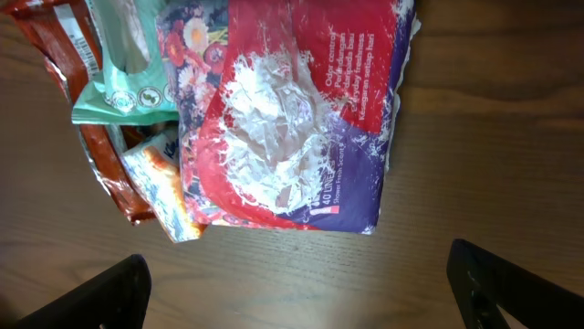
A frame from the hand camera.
Cam view up-or-down from the gripper's centerline for the mint-green packet located at 124,99	up
the mint-green packet located at 124,99 lateral displacement from the fingertips	10.1 cm to the left
forward distance from the fingertips along the approach axis to the mint-green packet located at 124,99	10.6 cm
